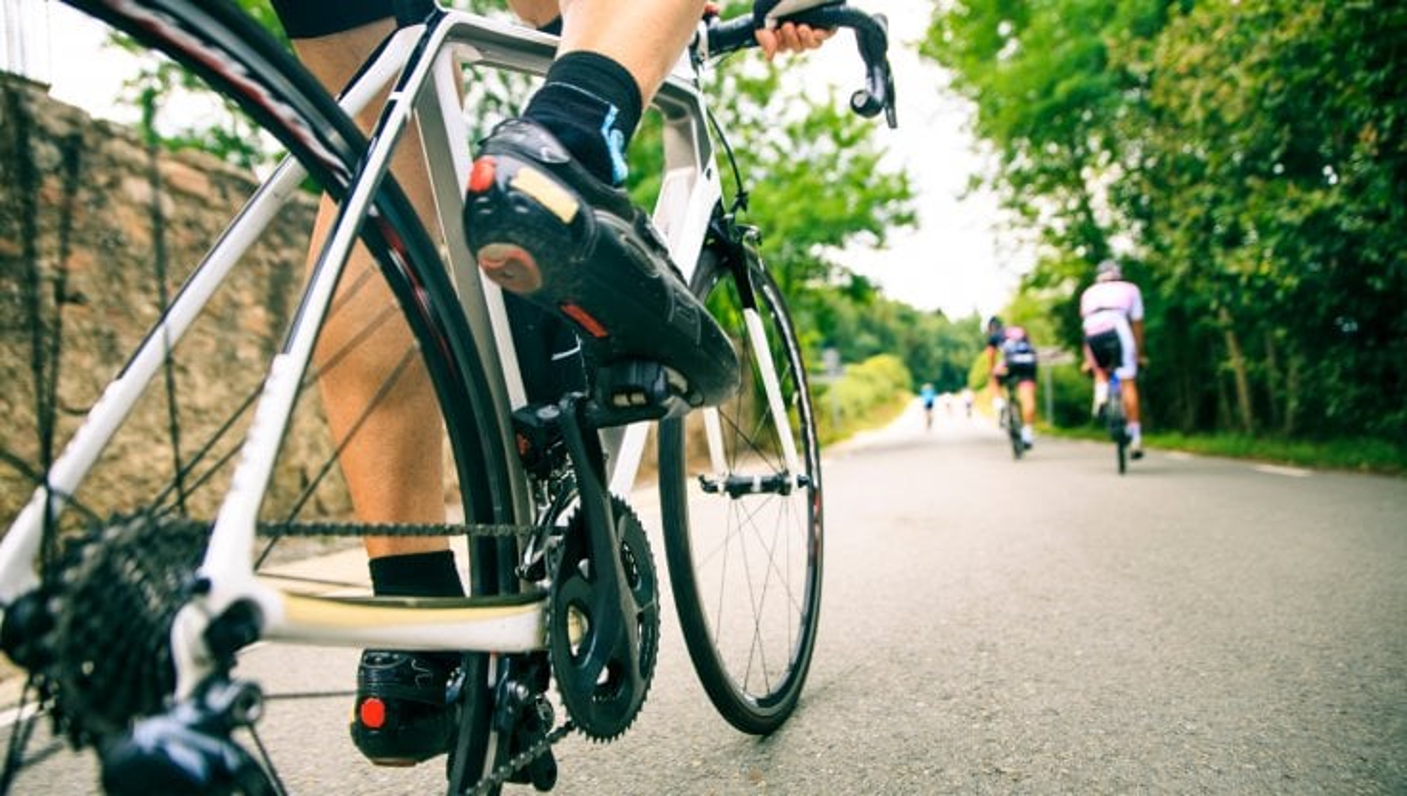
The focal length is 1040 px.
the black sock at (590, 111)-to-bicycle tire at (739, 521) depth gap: 0.619 m
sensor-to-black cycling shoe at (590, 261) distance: 0.730 m
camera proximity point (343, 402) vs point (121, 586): point (121, 586)
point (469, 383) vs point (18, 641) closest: point (18, 641)
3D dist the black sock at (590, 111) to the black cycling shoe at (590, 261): 0.129 m
